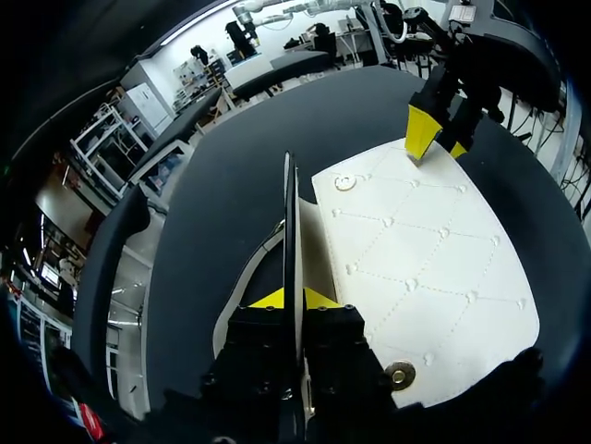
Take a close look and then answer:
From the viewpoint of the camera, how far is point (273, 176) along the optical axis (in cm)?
29.0

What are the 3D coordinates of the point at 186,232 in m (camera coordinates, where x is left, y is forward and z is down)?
(0.190, 0.303, 0.022)

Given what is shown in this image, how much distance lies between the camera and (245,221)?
0.843 feet

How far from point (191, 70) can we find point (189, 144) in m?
4.58

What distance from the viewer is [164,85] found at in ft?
11.07

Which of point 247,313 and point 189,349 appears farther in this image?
point 189,349

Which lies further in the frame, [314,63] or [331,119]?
[314,63]

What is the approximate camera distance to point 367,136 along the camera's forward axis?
265mm

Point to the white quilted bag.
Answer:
(416,268)

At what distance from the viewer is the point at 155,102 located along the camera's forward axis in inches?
125.04

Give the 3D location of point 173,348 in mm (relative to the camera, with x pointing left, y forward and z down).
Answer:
(162, 179, 169)

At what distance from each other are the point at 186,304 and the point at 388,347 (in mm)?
239

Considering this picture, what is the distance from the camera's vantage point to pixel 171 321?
8.09 inches

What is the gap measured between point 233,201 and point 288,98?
1.303 feet

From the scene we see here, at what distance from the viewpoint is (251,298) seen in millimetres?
188

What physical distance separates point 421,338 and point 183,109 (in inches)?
224.32

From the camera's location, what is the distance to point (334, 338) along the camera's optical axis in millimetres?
68

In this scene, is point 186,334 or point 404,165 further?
point 186,334
